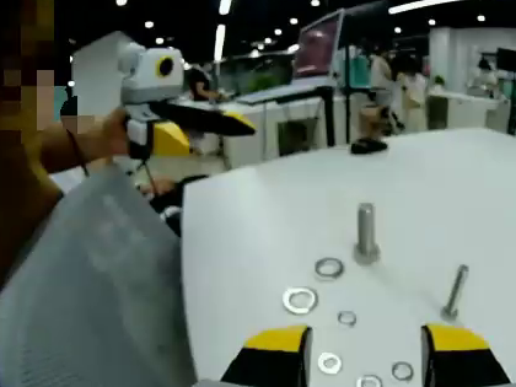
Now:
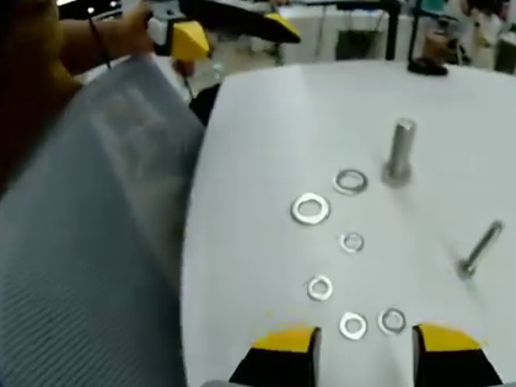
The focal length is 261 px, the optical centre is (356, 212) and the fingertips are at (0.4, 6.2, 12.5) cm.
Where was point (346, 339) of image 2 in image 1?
out of view
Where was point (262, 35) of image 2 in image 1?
[223, 131]
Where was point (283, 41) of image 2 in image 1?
[240, 135]
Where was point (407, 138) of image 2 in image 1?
[369, 219]
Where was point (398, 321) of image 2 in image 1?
[406, 371]
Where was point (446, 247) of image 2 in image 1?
[428, 300]
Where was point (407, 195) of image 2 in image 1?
[381, 268]
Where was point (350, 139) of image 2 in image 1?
[317, 229]
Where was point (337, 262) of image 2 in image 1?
[337, 338]
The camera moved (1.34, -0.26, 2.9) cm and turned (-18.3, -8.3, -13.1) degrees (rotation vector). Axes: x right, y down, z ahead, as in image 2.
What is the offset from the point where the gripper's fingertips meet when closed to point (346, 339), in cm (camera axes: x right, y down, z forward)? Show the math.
In image 1: out of view, so can't triangulate
Estimated depth ≈ 15.7 cm
Right of the camera ≈ -0.7 cm
Down from the camera ≈ 8.4 cm
From the fingertips = (right, down, depth) − fingertips = (-0.7, 8.4, 15.7) − (0.4, 6.2, 12.5) = (-1.1, 2.2, 3.2) cm
Between the fingers? no
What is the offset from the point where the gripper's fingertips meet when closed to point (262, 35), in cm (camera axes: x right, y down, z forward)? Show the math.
In image 1: (223, 131)
Lens distortion: too large to triangulate
Estimated depth ≈ 19.7 cm
Right of the camera ≈ -9.2 cm
Down from the camera ≈ -17.2 cm
From the fingertips = (right, down, depth) − fingertips = (-9.2, -17.2, 19.7) − (0.4, 6.2, 12.5) = (-9.6, -23.4, 7.2) cm
Between the fingers? no
